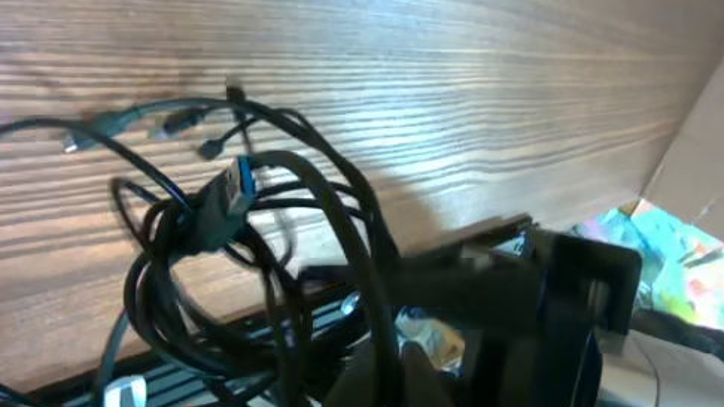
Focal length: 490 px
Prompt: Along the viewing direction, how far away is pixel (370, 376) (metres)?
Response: 0.076 metres

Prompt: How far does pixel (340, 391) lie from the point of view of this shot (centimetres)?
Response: 7.1 centimetres

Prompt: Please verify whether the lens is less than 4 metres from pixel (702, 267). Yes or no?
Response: yes

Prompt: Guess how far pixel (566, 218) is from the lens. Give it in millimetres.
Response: 720 millimetres

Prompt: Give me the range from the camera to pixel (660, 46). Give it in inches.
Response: 22.8 inches

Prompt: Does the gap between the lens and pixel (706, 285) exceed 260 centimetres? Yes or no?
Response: no

